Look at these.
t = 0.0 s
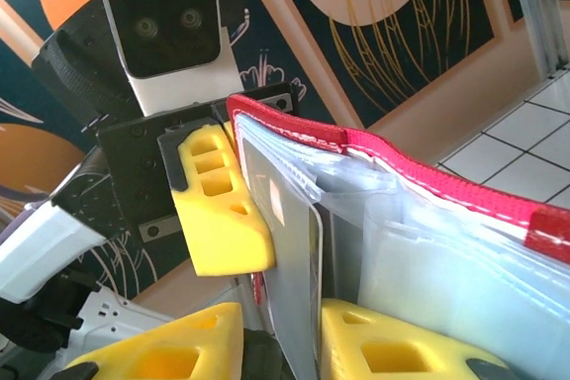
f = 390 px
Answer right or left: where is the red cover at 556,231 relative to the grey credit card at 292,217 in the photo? right
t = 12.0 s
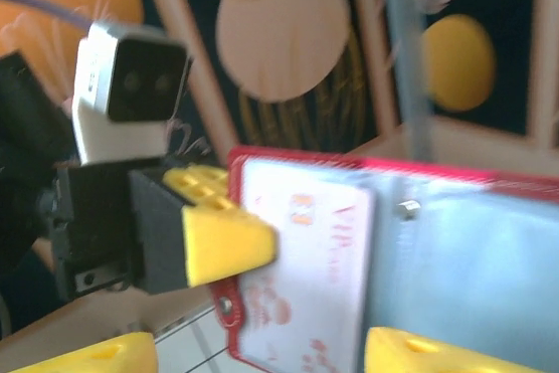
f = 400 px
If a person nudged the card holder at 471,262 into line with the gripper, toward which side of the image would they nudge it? left
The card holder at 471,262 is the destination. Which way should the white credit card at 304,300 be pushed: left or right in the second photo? right
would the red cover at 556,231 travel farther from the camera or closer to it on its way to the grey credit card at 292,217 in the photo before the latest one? farther
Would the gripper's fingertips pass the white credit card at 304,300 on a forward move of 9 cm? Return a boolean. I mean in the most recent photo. true
